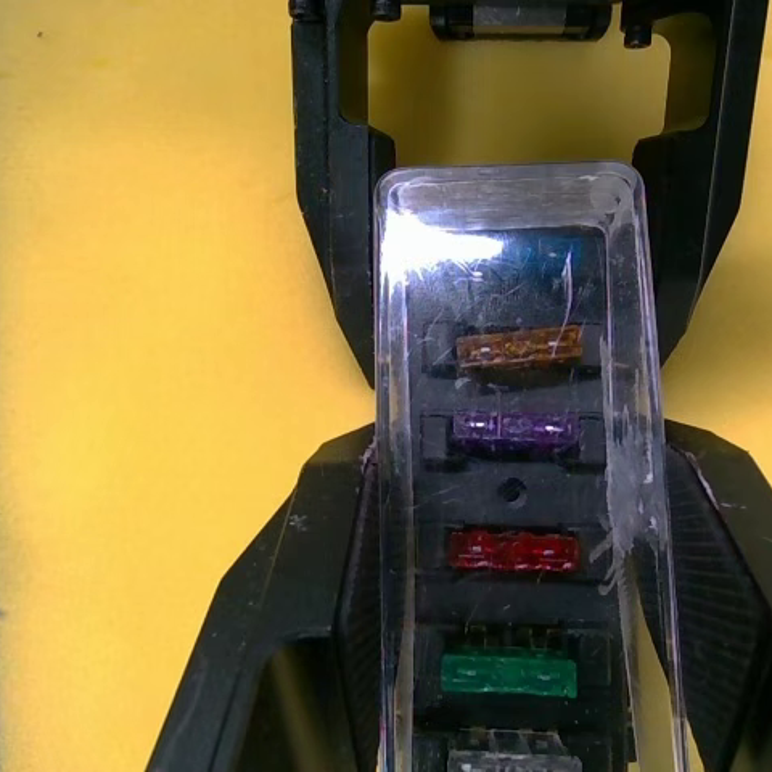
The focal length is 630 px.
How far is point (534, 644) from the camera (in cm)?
8.2
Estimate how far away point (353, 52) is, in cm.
10.6
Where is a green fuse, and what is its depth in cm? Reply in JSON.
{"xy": [475, 671], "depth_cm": 8.0}
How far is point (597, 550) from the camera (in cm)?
8.4
